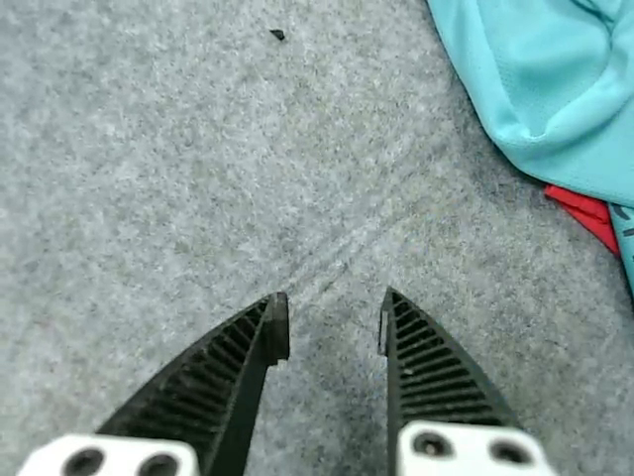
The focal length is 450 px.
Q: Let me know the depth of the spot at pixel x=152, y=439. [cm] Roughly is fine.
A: 8
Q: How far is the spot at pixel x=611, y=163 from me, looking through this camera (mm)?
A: 142
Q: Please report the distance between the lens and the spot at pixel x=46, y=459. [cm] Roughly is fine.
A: 7
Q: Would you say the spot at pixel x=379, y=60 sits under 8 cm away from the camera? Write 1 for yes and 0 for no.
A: 0
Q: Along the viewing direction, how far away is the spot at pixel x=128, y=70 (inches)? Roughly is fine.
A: 6
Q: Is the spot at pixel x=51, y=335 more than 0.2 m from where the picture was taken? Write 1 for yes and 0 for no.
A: 0
